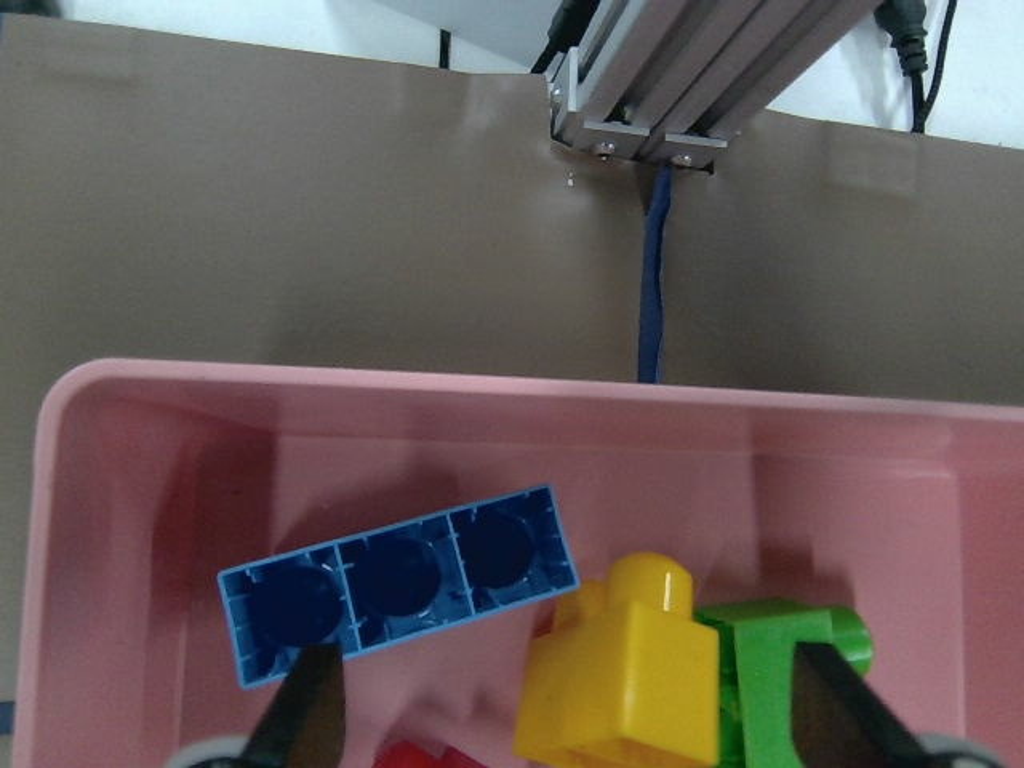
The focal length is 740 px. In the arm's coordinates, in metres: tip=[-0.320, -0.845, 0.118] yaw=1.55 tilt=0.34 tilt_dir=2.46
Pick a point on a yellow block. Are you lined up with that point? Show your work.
Yellow block: at (620, 688)
Going straight down, the gripper lands at: (514, 609)
Gap right in the picture ≈ 0.026 m
Gap up in the picture ≈ -0.021 m
Picture right, in the arm's axes = (cos(yaw), sin(yaw)) = (cos(1.55), sin(1.55)) = (0.021, 1.000)
Picture up, in the arm's axes = (-sin(yaw), cos(yaw)) = (-1.000, 0.021)
Move = gap right · picture right + gap up · picture up = 0.026 · (0.021, 1.000) + (-0.021) · (-1.000, 0.021) = (0.022, 0.026) m
Target = tip + move = (-0.320, -0.845) + (0.022, 0.026) = (-0.298, -0.819) m
Distance to move = √(0.022² + 0.026²) = 0.034 m
Lined up (within 0.02 m)? 0.034 ≥ 0.02, so no
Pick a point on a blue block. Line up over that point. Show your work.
Blue block: at (372, 591)
Going straight down, the gripper lands at: (514, 609)
Gap right in the picture ≈ -0.042 m
Gap up in the picture ≈ 0.006 m
Picture right, in the arm's axes = (cos(yaw), sin(yaw)) = (cos(1.55), sin(1.55)) = (0.021, 1.000)
Picture up, in the arm's axes = (-sin(yaw), cos(yaw)) = (-1.000, 0.021)
Move = gap right · picture right + gap up · picture up = -0.042 · (0.021, 1.000) + 0.006 · (-1.000, 0.021) = (-0.007, -0.042) m
Target = tip + move = (-0.320, -0.845) + (-0.007, -0.042) = (-0.327, -0.887) m
Distance to move = √((-0.007)² + (-0.042)²) = 0.043 m
Lined up already (within 0.02 m)? 0.043 ≥ 0.02, so no
